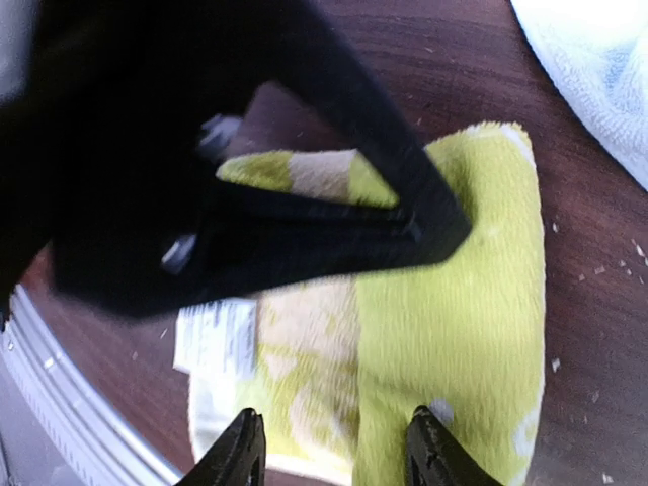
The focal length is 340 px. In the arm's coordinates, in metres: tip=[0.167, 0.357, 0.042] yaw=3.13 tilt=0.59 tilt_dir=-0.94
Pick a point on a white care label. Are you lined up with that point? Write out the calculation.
White care label: pixel (215, 331)
Where the gripper would land: (349, 407)
Error right in the image ≈ -0.048 m
Error up in the image ≈ 0.024 m
Image right, in the arm's axes = (cos(yaw), sin(yaw)) = (cos(3.13), sin(3.13)) = (-1.000, 0.012)
Image up, in the arm's axes = (-sin(yaw), cos(yaw)) = (-0.012, -1.000)
Move = error right · image right + error up · image up = -0.048 · (-1.000, 0.012) + 0.024 · (-0.012, -1.000) = (0.048, -0.025) m
New position = tip + move = (0.167, 0.357) + (0.048, -0.025) = (0.215, 0.332) m
Distance to move = √(0.048² + (-0.025)²) = 0.054 m
Lined up (within 0.02 m)? 0.054 ≥ 0.02, so no
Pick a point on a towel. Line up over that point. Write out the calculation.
Towel: pixel (356, 349)
Where the gripper would land: (349, 407)
Error right in the image ≈ 0.002 m
Error up in the image ≈ 0.021 m
Image right, in the arm's axes = (cos(yaw), sin(yaw)) = (cos(3.13), sin(3.13)) = (-1.000, 0.012)
Image up, in the arm's axes = (-sin(yaw), cos(yaw)) = (-0.012, -1.000)
Move = error right · image right + error up · image up = 0.002 · (-1.000, 0.012) + 0.021 · (-0.012, -1.000) = (-0.002, -0.021) m
New position = tip + move = (0.167, 0.357) + (-0.002, -0.021) = (0.165, 0.336) m
Distance to move = √((-0.002)² + (-0.021)²) = 0.021 m
Lined up before the move (within 0.02 m)? 0.021 ≥ 0.02, so no
